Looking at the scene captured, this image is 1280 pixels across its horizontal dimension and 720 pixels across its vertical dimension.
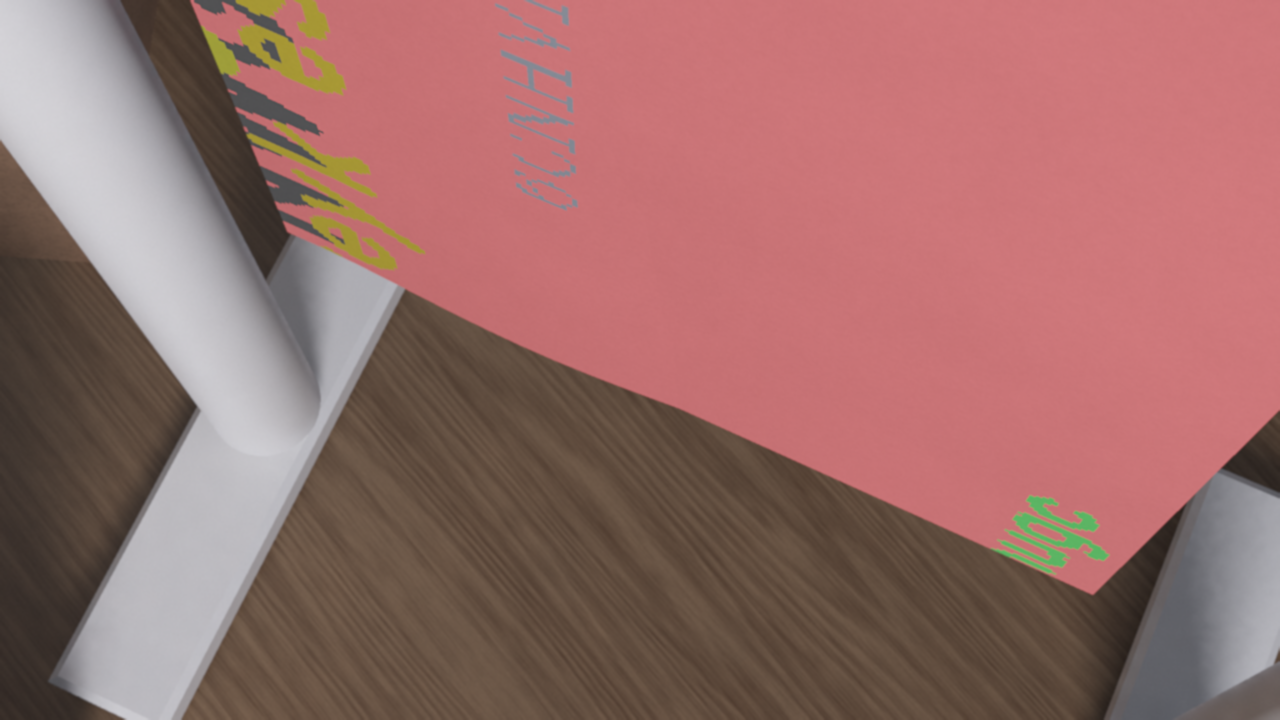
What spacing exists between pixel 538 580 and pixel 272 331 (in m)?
0.099

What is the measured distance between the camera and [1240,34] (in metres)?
0.135

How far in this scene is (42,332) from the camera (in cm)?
50.3

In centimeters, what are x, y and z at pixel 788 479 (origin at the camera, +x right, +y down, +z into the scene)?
(3.6, 2.9, 49.2)

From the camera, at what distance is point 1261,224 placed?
6.15 inches

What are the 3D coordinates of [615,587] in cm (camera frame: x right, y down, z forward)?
(-0.6, 5.4, 48.4)

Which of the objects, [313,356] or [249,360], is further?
[313,356]

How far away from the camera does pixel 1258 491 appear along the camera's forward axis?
1.569ft

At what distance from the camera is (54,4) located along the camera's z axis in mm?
275

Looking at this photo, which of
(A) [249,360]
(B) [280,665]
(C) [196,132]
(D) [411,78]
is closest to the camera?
(D) [411,78]

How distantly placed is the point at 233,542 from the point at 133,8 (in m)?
0.139

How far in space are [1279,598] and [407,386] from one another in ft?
0.701

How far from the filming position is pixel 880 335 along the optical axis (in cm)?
21.0

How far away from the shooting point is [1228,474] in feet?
1.577

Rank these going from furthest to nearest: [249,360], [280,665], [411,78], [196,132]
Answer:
[196,132] → [280,665] → [249,360] → [411,78]

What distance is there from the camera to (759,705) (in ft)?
1.559

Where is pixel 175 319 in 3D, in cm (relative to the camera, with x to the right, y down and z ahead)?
(-8.9, -0.8, 38.6)

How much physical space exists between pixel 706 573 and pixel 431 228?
0.838 feet

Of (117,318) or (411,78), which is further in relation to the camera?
(117,318)

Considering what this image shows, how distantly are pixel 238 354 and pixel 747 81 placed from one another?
260 mm

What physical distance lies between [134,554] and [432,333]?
9.0 centimetres

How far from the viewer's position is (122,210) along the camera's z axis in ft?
1.099

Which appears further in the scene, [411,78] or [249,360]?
[249,360]
